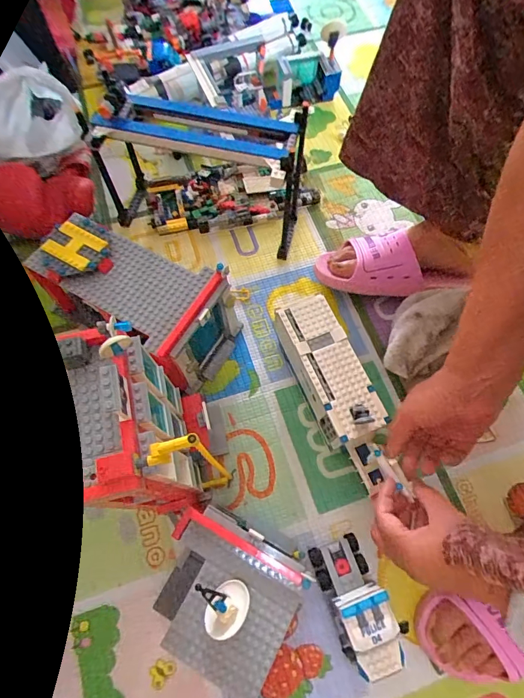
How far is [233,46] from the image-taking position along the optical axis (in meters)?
0.704

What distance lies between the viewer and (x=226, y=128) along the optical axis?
1.691 feet

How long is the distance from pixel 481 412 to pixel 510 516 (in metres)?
0.200

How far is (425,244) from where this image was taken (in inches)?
21.67

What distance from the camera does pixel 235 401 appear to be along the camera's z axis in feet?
1.771

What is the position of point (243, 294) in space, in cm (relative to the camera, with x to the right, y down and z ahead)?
(-2.9, -8.3, 60.6)

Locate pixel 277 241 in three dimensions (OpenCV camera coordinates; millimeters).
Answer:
(26, -172, 643)

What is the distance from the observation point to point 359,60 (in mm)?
835

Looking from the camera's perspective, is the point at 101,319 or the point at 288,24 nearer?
the point at 101,319

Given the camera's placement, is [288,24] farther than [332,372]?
Yes

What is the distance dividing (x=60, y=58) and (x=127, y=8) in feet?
0.828

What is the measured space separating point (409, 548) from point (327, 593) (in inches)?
4.89

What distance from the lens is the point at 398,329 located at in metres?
0.525

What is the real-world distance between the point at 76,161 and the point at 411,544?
0.720 meters

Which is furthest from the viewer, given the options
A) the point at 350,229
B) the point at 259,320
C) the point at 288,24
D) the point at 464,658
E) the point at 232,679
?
the point at 288,24

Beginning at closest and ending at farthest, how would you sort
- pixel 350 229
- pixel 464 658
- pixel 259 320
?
pixel 464 658 → pixel 259 320 → pixel 350 229

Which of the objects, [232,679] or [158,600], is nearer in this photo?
[232,679]

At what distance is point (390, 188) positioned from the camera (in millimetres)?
531

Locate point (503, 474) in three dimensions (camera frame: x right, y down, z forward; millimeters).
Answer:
(302, 157, 502)

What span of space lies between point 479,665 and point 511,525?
153 millimetres

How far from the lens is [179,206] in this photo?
65.3 cm

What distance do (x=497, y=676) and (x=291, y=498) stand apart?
263 millimetres

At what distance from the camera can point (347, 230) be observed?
26.09 inches
